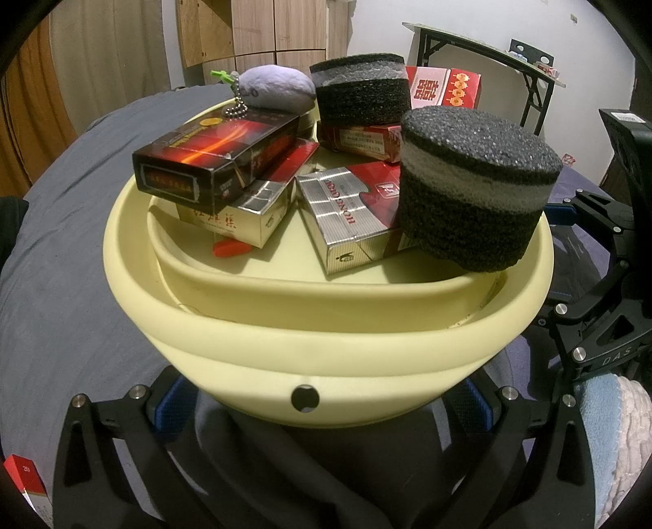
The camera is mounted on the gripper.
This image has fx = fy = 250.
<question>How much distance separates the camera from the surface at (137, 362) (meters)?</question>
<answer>I'd say 0.090 meters.</answer>
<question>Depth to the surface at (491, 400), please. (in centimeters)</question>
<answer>Roughly 6.3 centimeters.</answer>
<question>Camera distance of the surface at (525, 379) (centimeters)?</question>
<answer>I'd say 9.5 centimeters.</answer>
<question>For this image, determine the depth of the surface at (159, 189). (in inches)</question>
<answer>3.7 inches, roughly.</answer>
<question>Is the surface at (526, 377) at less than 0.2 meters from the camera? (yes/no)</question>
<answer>yes</answer>
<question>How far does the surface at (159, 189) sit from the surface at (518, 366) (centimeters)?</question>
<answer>Looks like 20.7 centimeters.</answer>
